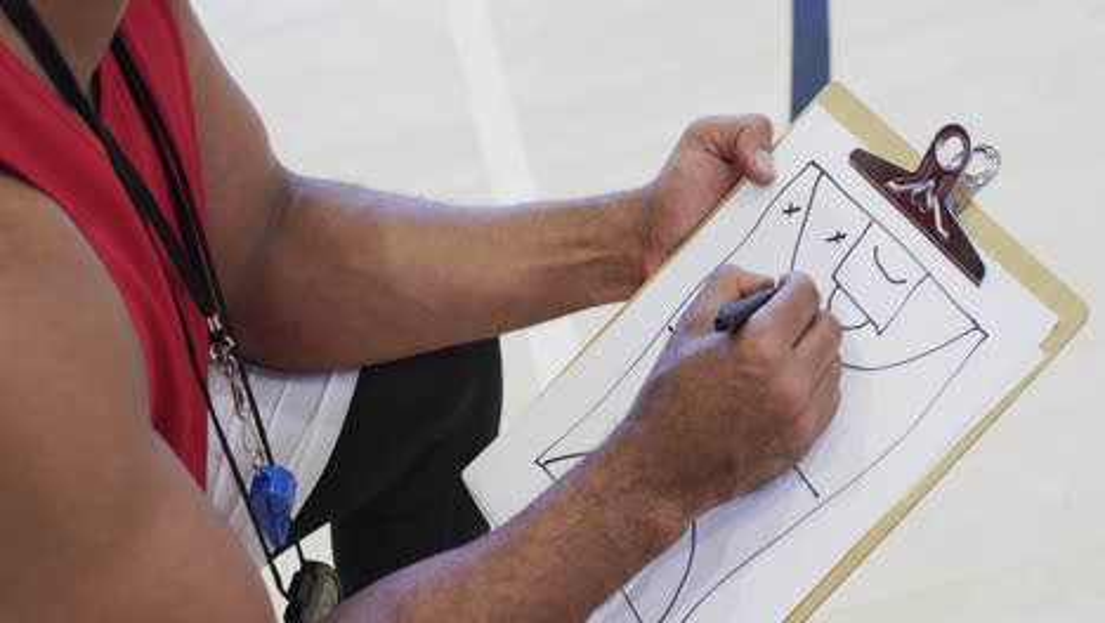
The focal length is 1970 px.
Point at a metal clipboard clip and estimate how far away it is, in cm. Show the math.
Location: (938, 192)
Edge pixels: (862, 149), (985, 274)
Span in the image = √((985 - 862)² + (274 - 149)²) = 175 px
True span ≈ 10.8 cm
Depth = focal length · true span / span in the image = 1970 · 10.8 / 175 = 121.6 cm
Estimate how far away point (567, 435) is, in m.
1.274
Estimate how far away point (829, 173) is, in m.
1.255
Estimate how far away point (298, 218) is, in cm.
140.9
